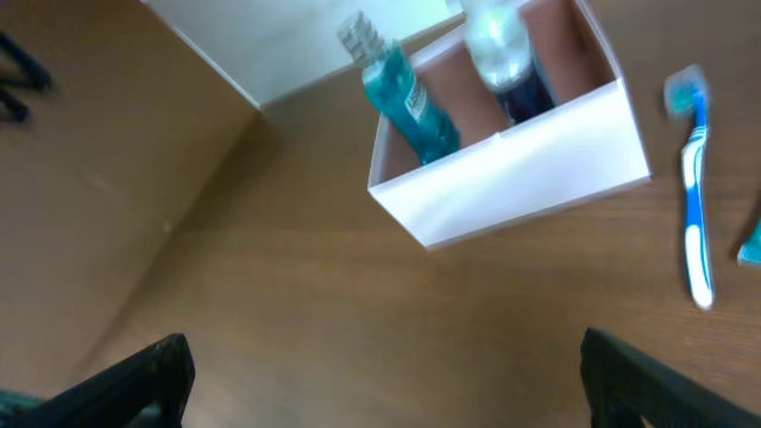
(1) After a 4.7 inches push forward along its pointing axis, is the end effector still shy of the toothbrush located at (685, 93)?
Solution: Yes.
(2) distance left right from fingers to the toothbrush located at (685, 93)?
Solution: I'd say 22.8 centimeters right.
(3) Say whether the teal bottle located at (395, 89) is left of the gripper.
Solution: No.
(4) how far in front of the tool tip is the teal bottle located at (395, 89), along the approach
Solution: Approx. 29.6 centimeters.
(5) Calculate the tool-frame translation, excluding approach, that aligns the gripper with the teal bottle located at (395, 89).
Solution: Shift 1.5 centimeters right and 2.7 centimeters up.
